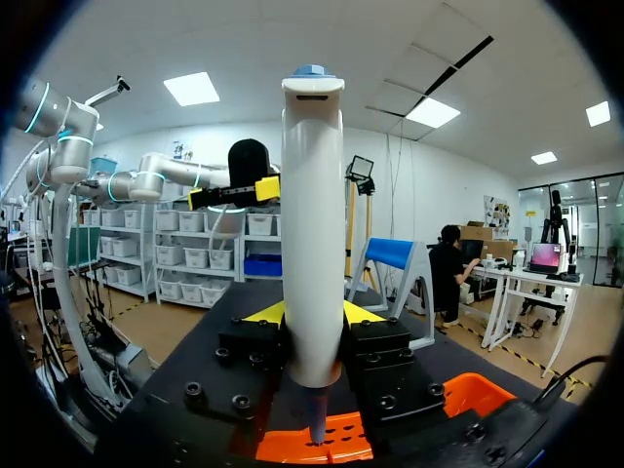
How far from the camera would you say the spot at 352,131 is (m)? 2.86
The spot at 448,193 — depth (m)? 3.09
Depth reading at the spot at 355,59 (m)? 1.42
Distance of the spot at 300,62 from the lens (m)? 1.50
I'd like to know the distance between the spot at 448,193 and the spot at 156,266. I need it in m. 4.60
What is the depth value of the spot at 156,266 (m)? 1.96
